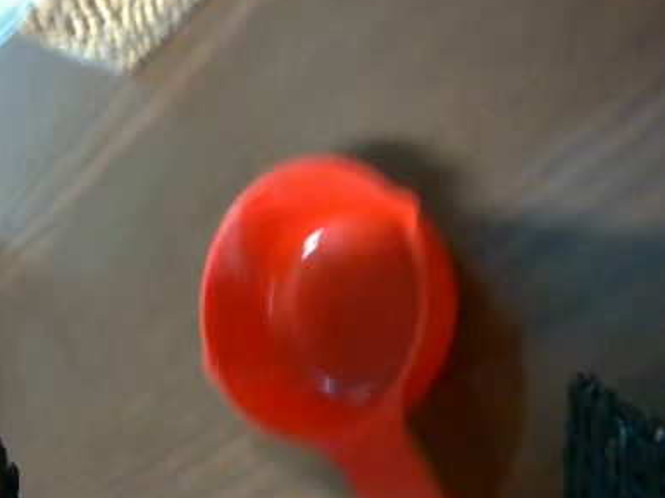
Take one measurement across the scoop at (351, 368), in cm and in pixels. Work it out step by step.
Real size ≈ 5.8 cm
Edge pixels: (218, 387), (444, 356)
Size in pixels = √((444 − 218)² + (387 − 356)²) = 228 px
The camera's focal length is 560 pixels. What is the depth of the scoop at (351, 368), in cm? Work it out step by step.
Distance from the camera = focal length × real size / size in pixels = 560 × 5.8 / 228 = 14.2 cm
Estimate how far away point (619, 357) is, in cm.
11.3
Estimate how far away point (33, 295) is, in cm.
29.0
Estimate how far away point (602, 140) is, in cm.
12.6
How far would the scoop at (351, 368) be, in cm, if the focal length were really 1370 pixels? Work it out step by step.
Distance from the camera = focal length × real size / size in pixels = 1370 × 5.8 / 228 = 34.9 cm
